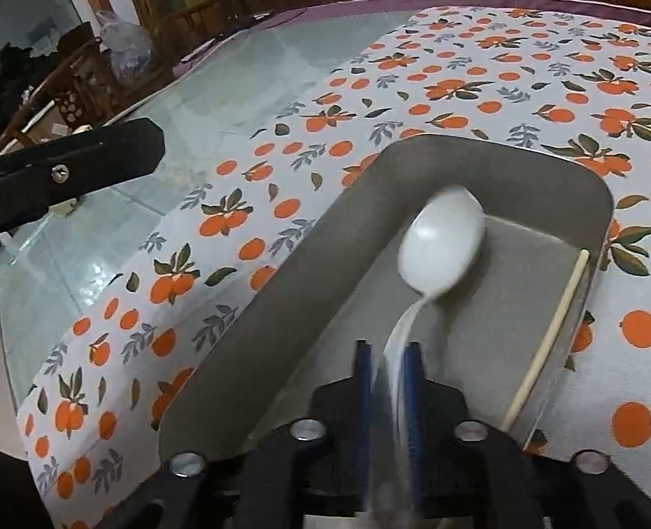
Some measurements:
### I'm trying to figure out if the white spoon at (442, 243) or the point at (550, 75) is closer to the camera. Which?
the white spoon at (442, 243)

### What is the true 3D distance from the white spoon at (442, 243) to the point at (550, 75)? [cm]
about 26.3 cm

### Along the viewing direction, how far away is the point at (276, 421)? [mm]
about 182 mm

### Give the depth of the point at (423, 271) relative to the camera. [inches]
about 7.0 in

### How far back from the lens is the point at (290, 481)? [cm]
about 6.6 cm

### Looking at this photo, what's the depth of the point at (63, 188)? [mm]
about 92 mm

